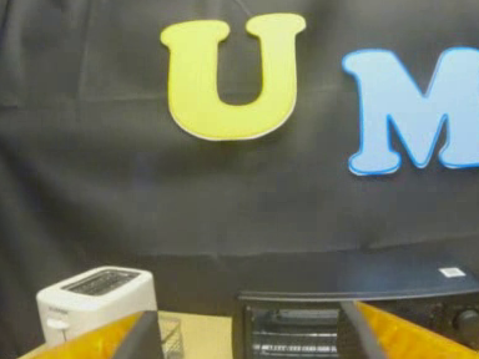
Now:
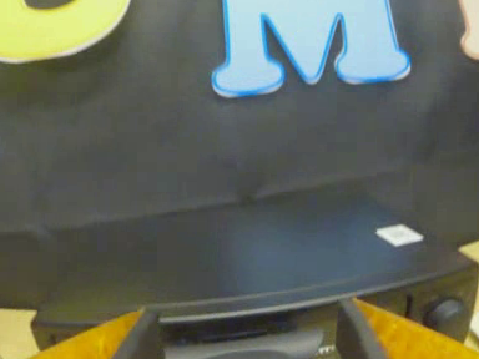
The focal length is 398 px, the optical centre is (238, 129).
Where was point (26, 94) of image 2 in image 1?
[213, 163]
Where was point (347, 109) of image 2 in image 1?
[446, 187]
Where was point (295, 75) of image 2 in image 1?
[408, 161]
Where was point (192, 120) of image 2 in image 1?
[332, 190]
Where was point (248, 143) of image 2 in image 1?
[371, 210]
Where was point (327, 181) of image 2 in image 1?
[426, 241]
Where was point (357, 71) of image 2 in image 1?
[456, 159]
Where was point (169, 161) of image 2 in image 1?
[313, 219]
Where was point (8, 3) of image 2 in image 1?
[205, 96]
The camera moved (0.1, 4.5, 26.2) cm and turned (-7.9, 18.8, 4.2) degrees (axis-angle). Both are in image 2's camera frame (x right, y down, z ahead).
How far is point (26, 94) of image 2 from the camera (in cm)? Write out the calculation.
Same point in image 1: (213, 163)
Lens distortion: too large to triangulate
Depth by eye ≈ 58.6 cm
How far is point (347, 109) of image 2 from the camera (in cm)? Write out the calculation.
Same point in image 1: (446, 187)
Lens distortion: too large to triangulate
Depth by eye ≈ 69.6 cm
